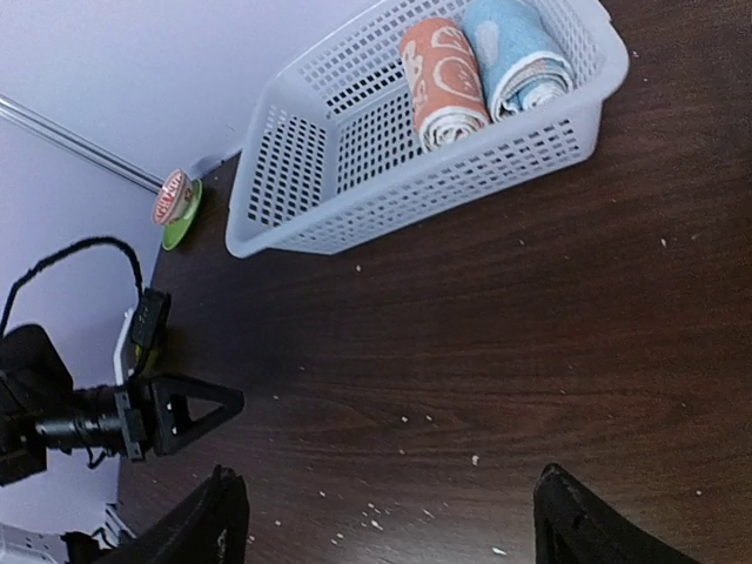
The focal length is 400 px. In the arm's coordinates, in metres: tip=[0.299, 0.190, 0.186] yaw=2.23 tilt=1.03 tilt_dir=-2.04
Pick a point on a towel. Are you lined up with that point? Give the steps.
Towel: pixel (440, 65)
Going straight down, the gripper lands at: (550, 465)
Offset right in the picture ≈ -0.006 m
Offset up in the picture ≈ 0.304 m
Picture right, in the arm's axes = (cos(yaw), sin(yaw)) = (cos(2.23), sin(2.23)) = (-0.612, 0.790)
Picture up, in the arm's axes = (-sin(yaw), cos(yaw)) = (-0.790, -0.612)
Move = offset right · picture right + offset up · picture up = -0.006 · (-0.612, 0.790) + 0.304 · (-0.790, -0.612) = (-0.236, -0.191) m
Goal = tip + move = (0.299, 0.190) + (-0.236, -0.191) = (0.063, -0.001) m
Length of the move = √((-0.236)² + (-0.191)²) = 0.304 m
Lined up (within 0.02 m)? 0.304 ≥ 0.02, so no
